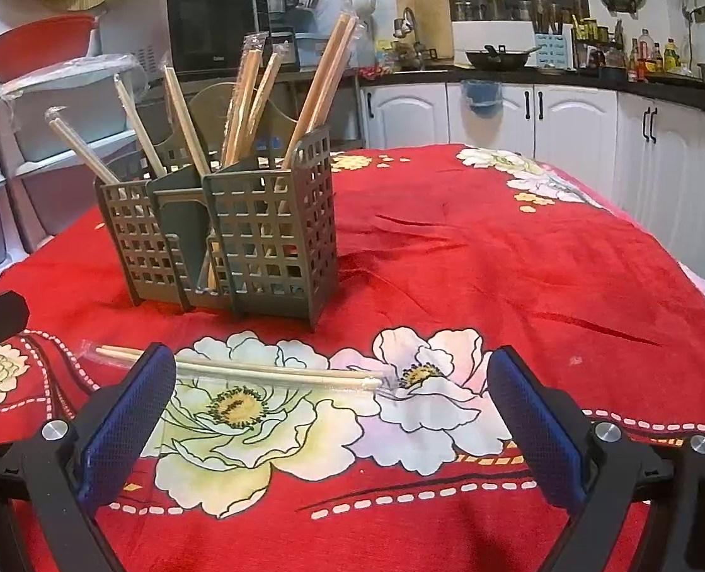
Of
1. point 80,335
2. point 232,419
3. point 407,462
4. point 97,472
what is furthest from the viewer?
point 80,335

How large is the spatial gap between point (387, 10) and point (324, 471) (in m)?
2.43

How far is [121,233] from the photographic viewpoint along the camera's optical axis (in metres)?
0.26

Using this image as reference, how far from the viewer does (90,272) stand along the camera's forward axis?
33.7cm

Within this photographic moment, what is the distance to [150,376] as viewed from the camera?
0.09 meters

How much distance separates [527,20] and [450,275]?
222.4 cm

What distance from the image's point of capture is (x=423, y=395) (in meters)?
0.19

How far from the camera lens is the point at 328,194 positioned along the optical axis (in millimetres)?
266

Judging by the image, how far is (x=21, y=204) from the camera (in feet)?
1.77

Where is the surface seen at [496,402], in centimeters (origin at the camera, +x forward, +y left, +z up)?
(10.8, -4.3, -3.6)

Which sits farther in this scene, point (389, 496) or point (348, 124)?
point (348, 124)

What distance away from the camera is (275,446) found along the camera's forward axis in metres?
0.17

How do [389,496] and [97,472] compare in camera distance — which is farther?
[389,496]

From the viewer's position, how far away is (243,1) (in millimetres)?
906

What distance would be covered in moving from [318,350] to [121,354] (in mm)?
134

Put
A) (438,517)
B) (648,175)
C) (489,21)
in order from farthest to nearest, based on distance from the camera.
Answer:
(489,21) → (648,175) → (438,517)

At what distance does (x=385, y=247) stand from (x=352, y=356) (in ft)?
0.40

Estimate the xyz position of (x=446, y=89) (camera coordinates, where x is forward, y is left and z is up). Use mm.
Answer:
(1551, -438, 877)

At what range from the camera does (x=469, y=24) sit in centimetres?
177.7

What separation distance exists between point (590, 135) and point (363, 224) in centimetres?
158.5

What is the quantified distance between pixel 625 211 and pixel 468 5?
1473mm

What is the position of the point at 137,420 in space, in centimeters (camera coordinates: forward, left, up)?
(8.3, 5.3, -3.6)
